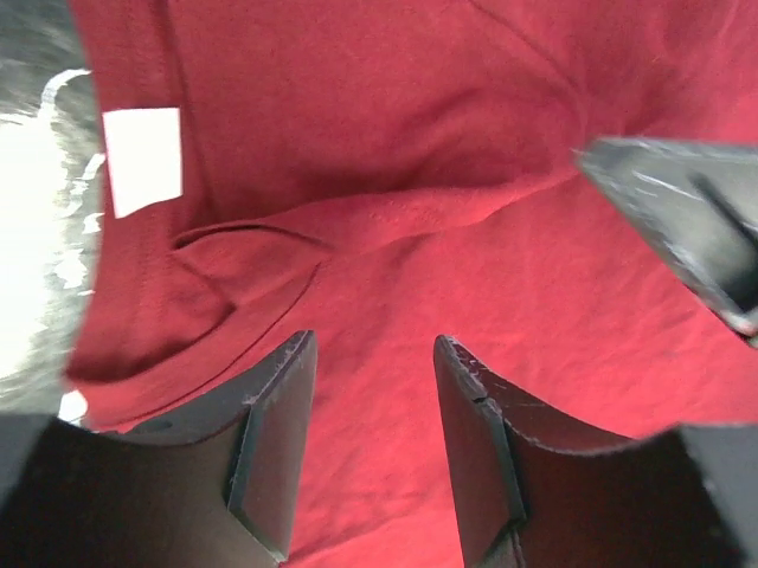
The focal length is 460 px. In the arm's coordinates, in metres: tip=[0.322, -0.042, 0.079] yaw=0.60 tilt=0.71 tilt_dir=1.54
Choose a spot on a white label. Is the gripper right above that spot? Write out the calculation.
White label: at (143, 136)
Spot straight below the gripper: (308, 289)
Gap right in the picture ≈ -0.058 m
Gap up in the picture ≈ 0.065 m
Picture right, in the arm's axes = (cos(yaw), sin(yaw)) = (cos(0.60), sin(0.60)) = (0.825, 0.565)
Picture up, in the arm's axes = (-sin(yaw), cos(yaw)) = (-0.565, 0.825)
Move = gap right × picture right + gap up × picture up = -0.058 × (0.825, 0.565) + 0.065 × (-0.565, 0.825) = (-0.085, 0.021) m
Target = tip + move = (0.322, -0.042) + (-0.085, 0.021) = (0.237, -0.021) m
Distance to move = √((-0.085)² + 0.021²) = 0.088 m
Lined up (within 0.02 m)? 0.088 ≥ 0.02, so no
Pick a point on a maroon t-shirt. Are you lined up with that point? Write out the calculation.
Maroon t-shirt: at (385, 195)
Spot straight below the gripper: (308, 289)
Gap right in the picture ≈ 0.034 m
Gap up in the picture ≈ 0.041 m
Picture right, in the arm's axes = (cos(yaw), sin(yaw)) = (cos(0.60), sin(0.60)) = (0.825, 0.565)
Picture up, in the arm's axes = (-sin(yaw), cos(yaw)) = (-0.565, 0.825)
Move = gap right × picture right + gap up × picture up = 0.034 × (0.825, 0.565) + 0.041 × (-0.565, 0.825) = (0.005, 0.053) m
Target = tip + move = (0.322, -0.042) + (0.005, 0.053) = (0.327, 0.011) m
Distance to move = √(0.005² + 0.053²) = 0.053 m
Lined up (within 0.02 m)? 0.053 ≥ 0.02, so no
